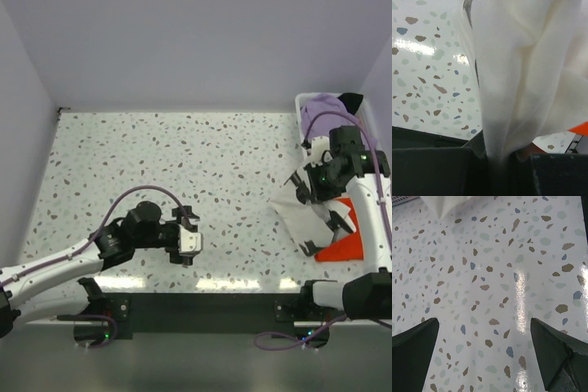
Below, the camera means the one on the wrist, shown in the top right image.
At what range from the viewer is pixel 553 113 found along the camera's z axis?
0.409 ft

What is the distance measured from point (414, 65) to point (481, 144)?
0.295 meters

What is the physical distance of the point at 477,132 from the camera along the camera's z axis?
39.5 cm

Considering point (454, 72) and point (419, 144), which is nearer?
point (454, 72)

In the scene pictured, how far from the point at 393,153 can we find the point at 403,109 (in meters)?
0.377

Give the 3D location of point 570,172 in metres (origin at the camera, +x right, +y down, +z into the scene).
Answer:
(0.015, 0.014, 0.029)

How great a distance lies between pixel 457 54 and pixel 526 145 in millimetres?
268

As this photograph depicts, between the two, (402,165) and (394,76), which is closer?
(402,165)

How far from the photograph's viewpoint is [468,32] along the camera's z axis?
0.934 ft

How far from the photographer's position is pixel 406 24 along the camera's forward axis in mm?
293

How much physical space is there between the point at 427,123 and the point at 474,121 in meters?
0.111

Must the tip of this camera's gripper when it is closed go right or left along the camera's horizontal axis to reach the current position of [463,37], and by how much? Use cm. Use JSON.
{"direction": "left", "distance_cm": 5.8}

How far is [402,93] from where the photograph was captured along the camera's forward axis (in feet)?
1.157

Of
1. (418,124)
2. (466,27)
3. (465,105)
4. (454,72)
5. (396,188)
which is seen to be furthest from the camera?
(418,124)

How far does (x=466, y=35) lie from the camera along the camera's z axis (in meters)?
0.289

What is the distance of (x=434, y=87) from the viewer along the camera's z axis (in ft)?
1.132

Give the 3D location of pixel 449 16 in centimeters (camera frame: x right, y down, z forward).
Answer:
(-6.9, -14.1, 28.4)

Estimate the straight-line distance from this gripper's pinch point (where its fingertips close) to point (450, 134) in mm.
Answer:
282

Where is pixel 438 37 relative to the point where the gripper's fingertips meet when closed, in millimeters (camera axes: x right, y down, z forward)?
(-104, -130, 152)

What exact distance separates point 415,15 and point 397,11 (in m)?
0.029

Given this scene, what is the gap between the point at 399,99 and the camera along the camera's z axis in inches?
14.17

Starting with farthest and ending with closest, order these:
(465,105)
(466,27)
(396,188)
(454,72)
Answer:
(465,105)
(454,72)
(466,27)
(396,188)

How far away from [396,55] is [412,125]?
16.2 cm

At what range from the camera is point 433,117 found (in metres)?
0.378

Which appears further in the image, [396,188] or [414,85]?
[414,85]

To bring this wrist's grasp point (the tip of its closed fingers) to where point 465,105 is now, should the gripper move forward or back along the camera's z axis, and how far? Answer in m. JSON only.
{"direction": "forward", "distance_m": 0.213}

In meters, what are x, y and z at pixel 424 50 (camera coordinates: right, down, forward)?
(-0.123, -0.090, 0.311)
